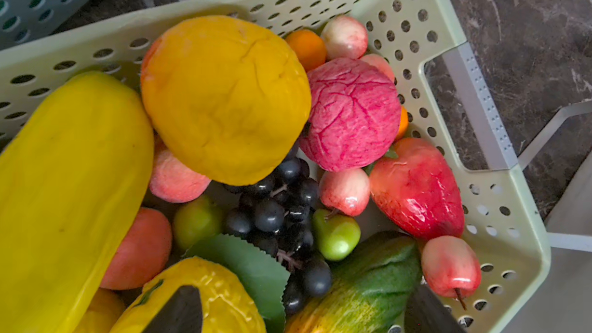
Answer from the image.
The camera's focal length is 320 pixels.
Operator: If we only count the gripper's forward direction, how far is the green basket near <204, 9> from the fingertips?
Robot: about 9.0 centimetres
Operator: Tell me the distance from the viewpoint to the pink ball near <348, 112>.
Robot: about 18.3 centimetres
Operator: Please report the left/right offset of the pink ball near <348, 112> from the gripper.
Robot: right 2.8 centimetres
Operator: Where do I need to move, side to side and up and down, to be pointing at the green basket near <204, 9>?
Robot: left 4.2 centimetres, then up 6.4 centimetres
Operator: To point directly at the pink ball near <348, 112>, which way does the arm need to shift in the wrist camera view, upward or downward?
Robot: up
